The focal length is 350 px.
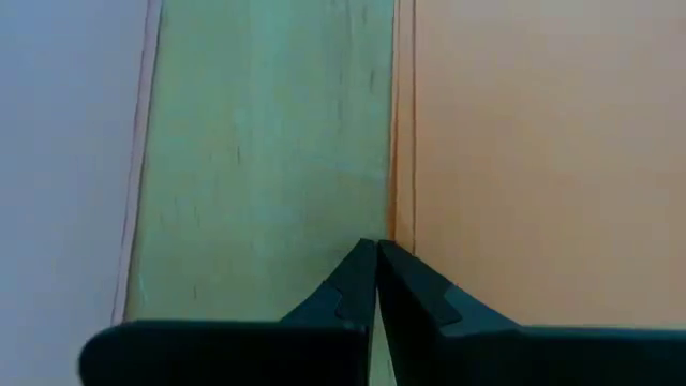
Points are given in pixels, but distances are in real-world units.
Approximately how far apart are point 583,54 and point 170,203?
0.451 ft

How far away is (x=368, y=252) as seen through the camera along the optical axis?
93 millimetres

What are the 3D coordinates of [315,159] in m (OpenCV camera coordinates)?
(-0.009, -0.011, 0.108)

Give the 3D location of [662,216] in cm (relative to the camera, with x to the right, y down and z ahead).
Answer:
(9.9, 0.6, 10.8)

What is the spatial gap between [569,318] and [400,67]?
94mm

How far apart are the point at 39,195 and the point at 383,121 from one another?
0.107m

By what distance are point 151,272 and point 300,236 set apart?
0.152ft

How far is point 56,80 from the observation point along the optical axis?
0.104m

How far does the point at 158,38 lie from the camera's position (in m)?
0.106

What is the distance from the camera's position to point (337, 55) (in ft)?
0.356

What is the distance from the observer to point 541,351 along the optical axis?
35mm

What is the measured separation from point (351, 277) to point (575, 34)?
0.105 m

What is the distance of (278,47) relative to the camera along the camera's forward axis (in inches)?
4.24

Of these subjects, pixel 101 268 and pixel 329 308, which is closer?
pixel 329 308

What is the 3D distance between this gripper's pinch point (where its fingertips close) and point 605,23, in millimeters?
104

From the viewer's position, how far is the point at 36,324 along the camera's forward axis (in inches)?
4.03

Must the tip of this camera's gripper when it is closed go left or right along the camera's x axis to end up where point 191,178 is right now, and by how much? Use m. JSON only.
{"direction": "left", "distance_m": 0.058}

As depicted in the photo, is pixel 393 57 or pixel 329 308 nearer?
pixel 329 308

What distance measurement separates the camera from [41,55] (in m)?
0.104

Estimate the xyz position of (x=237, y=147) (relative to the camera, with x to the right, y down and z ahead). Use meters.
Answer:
(-0.033, -0.015, 0.107)

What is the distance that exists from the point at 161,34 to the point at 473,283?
12.3 centimetres

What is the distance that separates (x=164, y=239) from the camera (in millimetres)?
105

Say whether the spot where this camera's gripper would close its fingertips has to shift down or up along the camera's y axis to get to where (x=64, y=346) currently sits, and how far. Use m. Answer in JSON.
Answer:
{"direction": "down", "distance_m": 0.026}

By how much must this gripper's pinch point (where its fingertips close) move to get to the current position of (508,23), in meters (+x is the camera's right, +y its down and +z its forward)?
(0.042, -0.074, 0.000)
